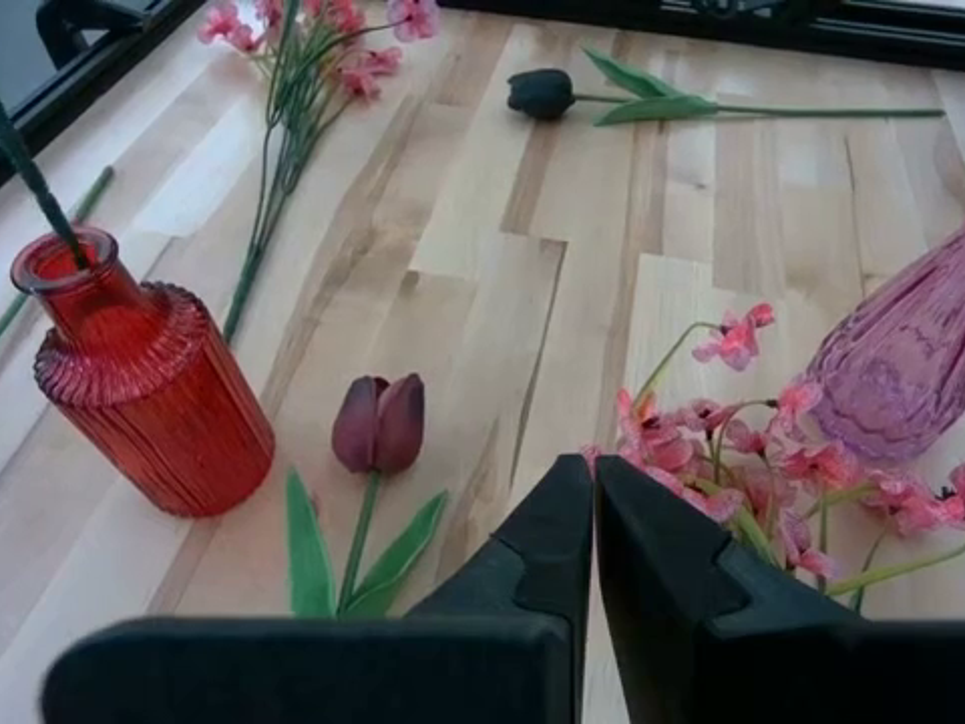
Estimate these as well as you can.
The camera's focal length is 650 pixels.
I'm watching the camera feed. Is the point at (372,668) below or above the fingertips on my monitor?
In the picture, the point at (372,668) is below the fingertips.

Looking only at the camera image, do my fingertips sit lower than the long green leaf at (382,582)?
No.

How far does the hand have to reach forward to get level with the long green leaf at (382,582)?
Moving straight along its axis, the tool tip reaches the level of the long green leaf at (382,582) after 12.2 centimeters.

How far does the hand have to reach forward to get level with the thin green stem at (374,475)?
Moving straight along its axis, the tool tip reaches the level of the thin green stem at (374,475) after 16.3 centimeters.

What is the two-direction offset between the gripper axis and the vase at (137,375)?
Aligning the claw with the vase at (137,375) in the gripper's frame takes 14.5 centimeters left and 2.2 centimeters down.

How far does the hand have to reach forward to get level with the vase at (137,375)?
Moving straight along its axis, the tool tip reaches the level of the vase at (137,375) after 10.9 centimeters.

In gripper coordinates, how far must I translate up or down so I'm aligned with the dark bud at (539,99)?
The up/down move of the end effector in its own frame that lines it up with the dark bud at (539,99) is 7.7 centimeters up.

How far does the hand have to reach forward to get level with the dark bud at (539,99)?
Moving straight along its axis, the tool tip reaches the level of the dark bud at (539,99) after 39.6 centimeters.

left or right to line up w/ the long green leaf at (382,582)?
Horizontally, the long green leaf at (382,582) is offset from the gripper to the left.

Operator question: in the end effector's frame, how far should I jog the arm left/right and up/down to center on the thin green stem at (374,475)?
To center the thin green stem at (374,475) on the tool axis, the gripper moves 8.3 centimeters left and 9.1 centimeters down.

